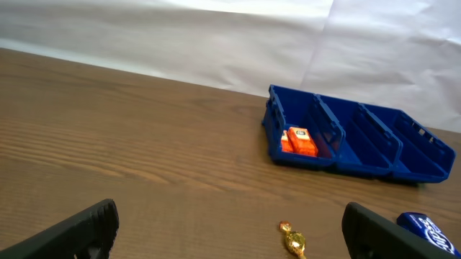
Lining my fingers up with the tray seen at column 357, row 137 takes a sideways move of 237 mm to the right.
Checking the orange candies seen at column 299, row 141 against the gold candy seen at column 292, row 239, the one nearer my gripper is the gold candy.
The fingertips would draw level with the blue candy seen at column 424, row 229 after a forward move of 152 mm.
